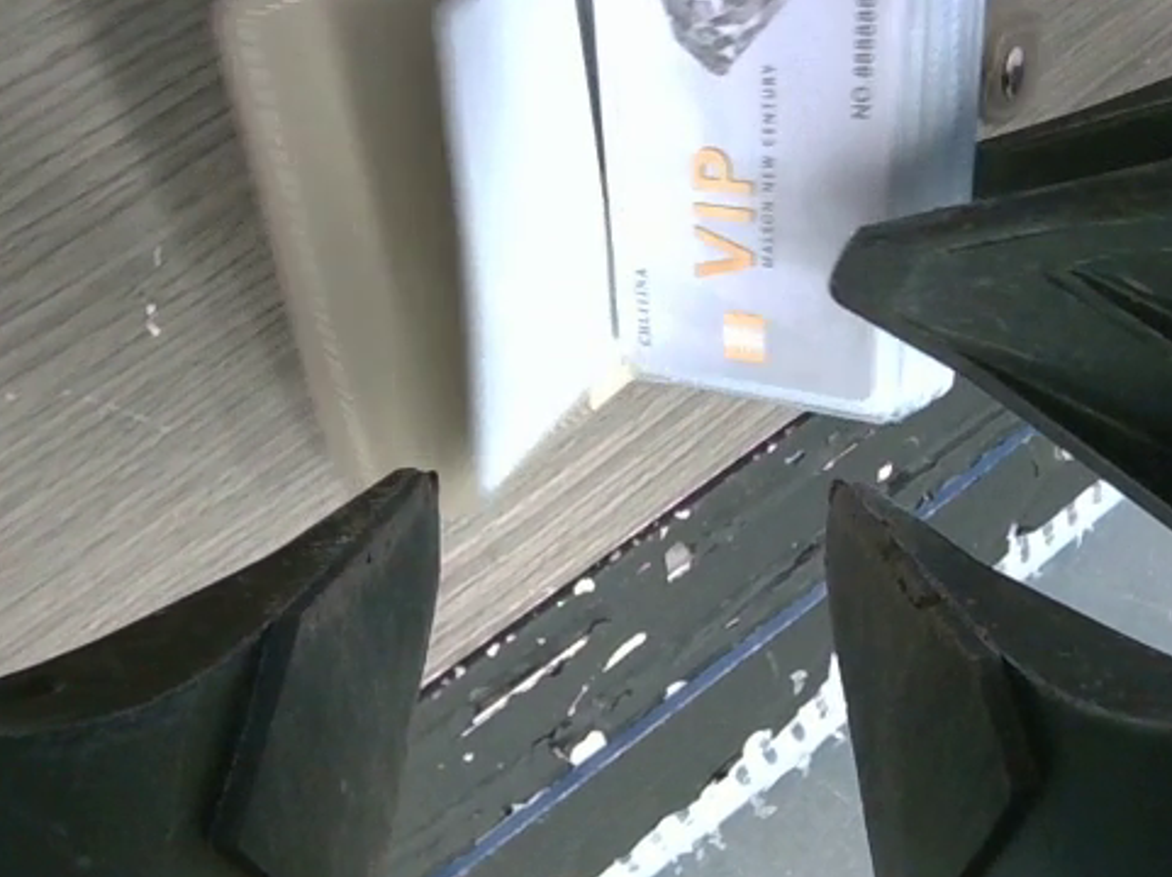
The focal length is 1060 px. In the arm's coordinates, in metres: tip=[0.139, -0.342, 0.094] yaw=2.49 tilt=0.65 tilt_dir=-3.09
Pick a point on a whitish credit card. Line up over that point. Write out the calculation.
Whitish credit card: at (749, 28)
Going straight down, the gripper lands at: (474, 337)
Error right in the image ≈ 0.048 m
Error up in the image ≈ 0.054 m
Image right, in the arm's axes = (cos(yaw), sin(yaw)) = (cos(2.49), sin(2.49)) = (-0.795, 0.606)
Image up, in the arm's axes = (-sin(yaw), cos(yaw)) = (-0.606, -0.795)
Move = error right × image right + error up × image up = 0.048 × (-0.795, 0.606) + 0.054 × (-0.606, -0.795) = (-0.071, -0.014) m
Target = tip + move = (0.139, -0.342) + (-0.071, -0.014) = (0.068, -0.356) m
Length of the move = √((-0.071)² + (-0.014)²) = 0.072 m
Lined up before the move (within 0.02 m)? 0.072 ≥ 0.02, so no
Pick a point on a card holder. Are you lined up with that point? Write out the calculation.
Card holder: at (325, 40)
Going straight down, the gripper lands at: (474, 337)
Error right in the image ≈ -0.016 m
Error up in the image ≈ 0.052 m
Image right, in the arm's axes = (cos(yaw), sin(yaw)) = (cos(2.49), sin(2.49)) = (-0.795, 0.606)
Image up, in the arm's axes = (-sin(yaw), cos(yaw)) = (-0.606, -0.795)
Move = error right × image right + error up × image up = -0.016 × (-0.795, 0.606) + 0.052 × (-0.606, -0.795) = (-0.019, -0.051) m
Target = tip + move = (0.139, -0.342) + (-0.019, -0.051) = (0.120, -0.393) m
Length of the move = √((-0.019)² + (-0.051)²) = 0.054 m
Lined up (within 0.02 m)? 0.054 ≥ 0.02, so no
